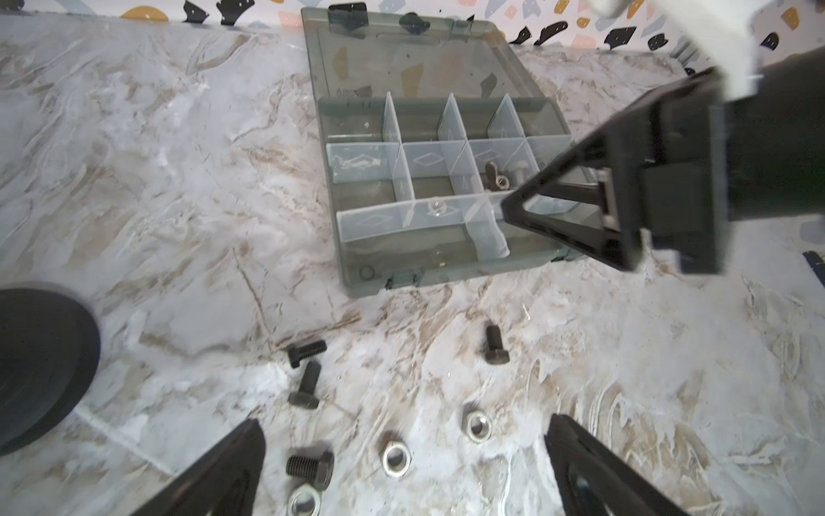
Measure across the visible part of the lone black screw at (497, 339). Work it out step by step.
Real span ≈ 3.5 cm
Opposite edges: (497, 326), (497, 364)
Span in pixels = 364 - 326 = 38 px
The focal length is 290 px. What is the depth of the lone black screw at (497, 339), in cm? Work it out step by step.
Depth = focal length * real span / span in pixels = 290 * 3.5 / 38 = 26.7 cm
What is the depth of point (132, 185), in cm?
28.1
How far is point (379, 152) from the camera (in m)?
0.29
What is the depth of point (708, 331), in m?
0.35
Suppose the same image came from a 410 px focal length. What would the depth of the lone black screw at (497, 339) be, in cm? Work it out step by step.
Depth = focal length * real span / span in pixels = 410 * 3.5 / 38 = 37.8 cm
